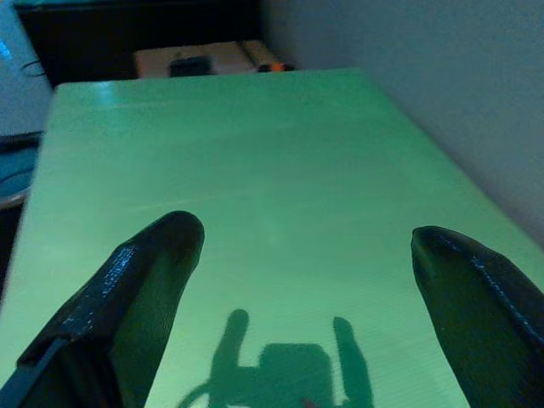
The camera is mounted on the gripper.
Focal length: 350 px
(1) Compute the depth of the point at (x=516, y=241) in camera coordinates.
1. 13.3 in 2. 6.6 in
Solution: 1. 13.3 in
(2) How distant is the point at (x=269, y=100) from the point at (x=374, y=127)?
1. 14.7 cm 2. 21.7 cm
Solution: 1. 14.7 cm
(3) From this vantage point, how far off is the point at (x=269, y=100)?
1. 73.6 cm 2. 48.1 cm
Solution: 2. 48.1 cm
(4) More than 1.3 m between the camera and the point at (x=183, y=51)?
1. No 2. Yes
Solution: 1. No
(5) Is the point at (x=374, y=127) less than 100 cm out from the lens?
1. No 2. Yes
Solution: 2. Yes
